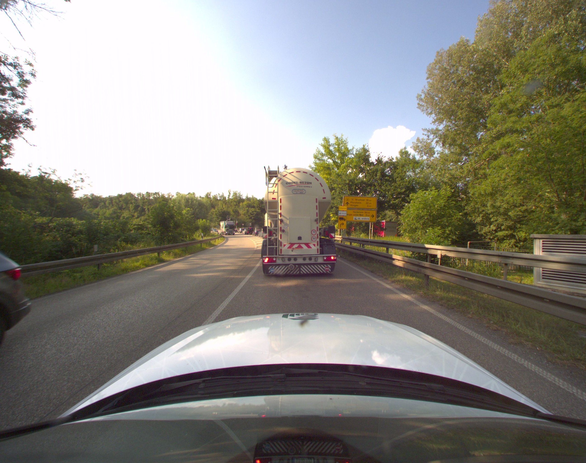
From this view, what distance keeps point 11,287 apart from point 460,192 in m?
37.6

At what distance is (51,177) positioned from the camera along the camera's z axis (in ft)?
53.5

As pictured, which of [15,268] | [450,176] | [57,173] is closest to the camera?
[15,268]

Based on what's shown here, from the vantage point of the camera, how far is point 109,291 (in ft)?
19.0

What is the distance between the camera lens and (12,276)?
113 inches

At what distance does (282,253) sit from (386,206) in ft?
62.2

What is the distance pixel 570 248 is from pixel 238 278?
31.8 feet

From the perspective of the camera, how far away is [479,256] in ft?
20.8

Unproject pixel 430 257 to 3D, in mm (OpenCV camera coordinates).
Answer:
(4686, 947, 7690)

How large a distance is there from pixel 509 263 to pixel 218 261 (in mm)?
11001

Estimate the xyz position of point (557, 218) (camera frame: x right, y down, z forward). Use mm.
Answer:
(9871, -437, 8321)

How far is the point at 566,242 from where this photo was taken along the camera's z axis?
6.24m

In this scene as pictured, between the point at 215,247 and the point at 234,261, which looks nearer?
the point at 234,261

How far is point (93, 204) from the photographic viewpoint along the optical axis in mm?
18133

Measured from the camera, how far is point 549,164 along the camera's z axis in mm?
9166

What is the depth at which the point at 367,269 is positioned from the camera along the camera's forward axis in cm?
845

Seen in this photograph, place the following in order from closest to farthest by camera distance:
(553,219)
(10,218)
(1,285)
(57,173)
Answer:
1. (1,285)
2. (553,219)
3. (10,218)
4. (57,173)

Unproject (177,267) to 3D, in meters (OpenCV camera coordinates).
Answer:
(-5.17, 1.60, 9.50)

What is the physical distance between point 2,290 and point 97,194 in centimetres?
2195

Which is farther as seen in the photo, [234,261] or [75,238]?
[75,238]

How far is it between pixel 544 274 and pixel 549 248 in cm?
79

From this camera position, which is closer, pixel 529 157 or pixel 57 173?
pixel 529 157

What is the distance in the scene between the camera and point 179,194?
4762 cm
